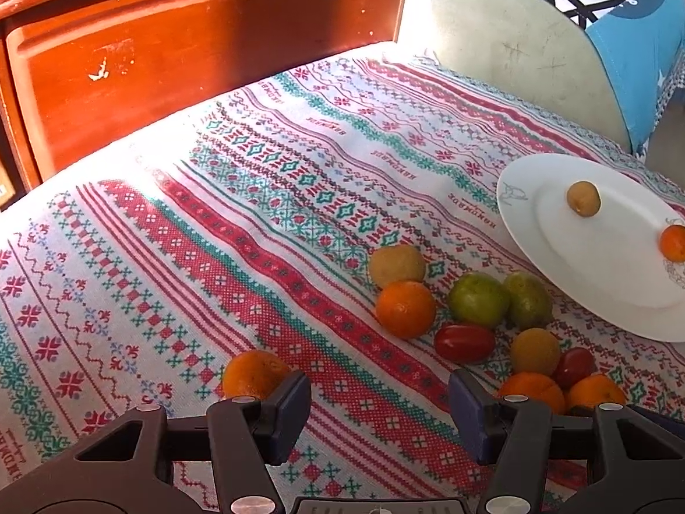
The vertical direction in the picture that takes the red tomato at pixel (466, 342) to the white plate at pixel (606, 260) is up.
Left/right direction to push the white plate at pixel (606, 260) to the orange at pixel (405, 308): left.
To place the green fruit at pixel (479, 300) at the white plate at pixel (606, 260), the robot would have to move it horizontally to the right in the image.
